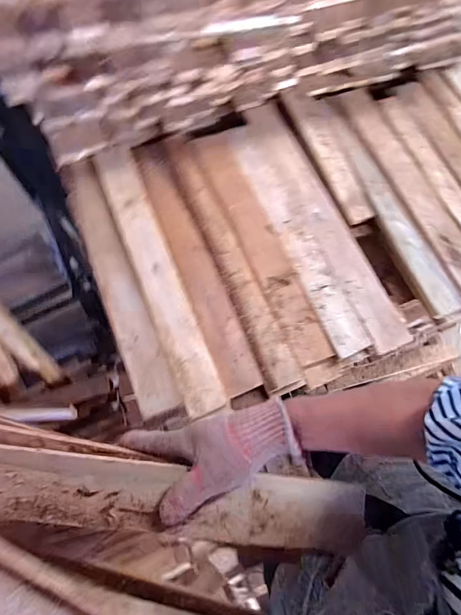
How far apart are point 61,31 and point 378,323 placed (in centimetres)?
60.8

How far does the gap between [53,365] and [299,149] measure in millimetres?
890

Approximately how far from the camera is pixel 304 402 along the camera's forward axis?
36.2 cm

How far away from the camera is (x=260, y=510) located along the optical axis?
350 millimetres

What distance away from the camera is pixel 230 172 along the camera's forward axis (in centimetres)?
67.8

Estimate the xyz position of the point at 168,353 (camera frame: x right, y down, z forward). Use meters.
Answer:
(-0.094, 0.070, 0.555)

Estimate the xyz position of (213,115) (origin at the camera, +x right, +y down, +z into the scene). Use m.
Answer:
(-0.034, -0.373, 0.712)

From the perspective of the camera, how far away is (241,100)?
0.75 m

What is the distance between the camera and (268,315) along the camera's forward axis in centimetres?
58.9

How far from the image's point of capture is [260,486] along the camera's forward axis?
1.166 ft

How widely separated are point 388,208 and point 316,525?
1.767 feet

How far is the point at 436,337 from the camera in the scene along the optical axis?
1.37 m

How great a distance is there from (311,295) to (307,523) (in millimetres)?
344

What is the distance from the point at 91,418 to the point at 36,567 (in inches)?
32.48

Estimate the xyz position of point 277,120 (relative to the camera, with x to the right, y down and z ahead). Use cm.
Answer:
(9.5, -37.4, 73.4)

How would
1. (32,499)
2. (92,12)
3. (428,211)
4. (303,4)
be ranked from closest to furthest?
1. (32,499)
2. (92,12)
3. (303,4)
4. (428,211)

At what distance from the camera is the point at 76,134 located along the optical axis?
0.64 meters

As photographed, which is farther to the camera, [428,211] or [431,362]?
[431,362]

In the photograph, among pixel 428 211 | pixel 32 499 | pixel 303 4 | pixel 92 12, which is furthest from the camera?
pixel 428 211

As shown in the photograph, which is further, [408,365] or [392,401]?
[408,365]

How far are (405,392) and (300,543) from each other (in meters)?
0.17

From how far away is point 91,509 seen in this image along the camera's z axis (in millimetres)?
340

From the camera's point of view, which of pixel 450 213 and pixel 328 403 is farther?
pixel 450 213
